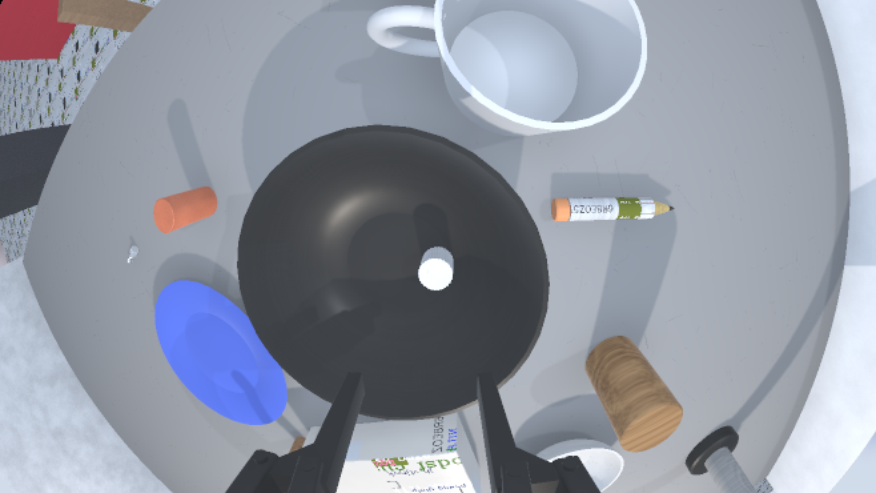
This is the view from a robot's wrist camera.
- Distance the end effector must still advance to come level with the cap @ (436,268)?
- 8.9 centimetres
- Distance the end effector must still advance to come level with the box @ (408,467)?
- 7.9 centimetres
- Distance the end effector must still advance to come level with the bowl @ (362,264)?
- 11.6 centimetres
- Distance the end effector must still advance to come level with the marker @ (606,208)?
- 9.6 centimetres
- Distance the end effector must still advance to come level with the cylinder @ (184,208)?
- 8.3 centimetres
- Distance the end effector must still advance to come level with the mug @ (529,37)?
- 10.3 centimetres
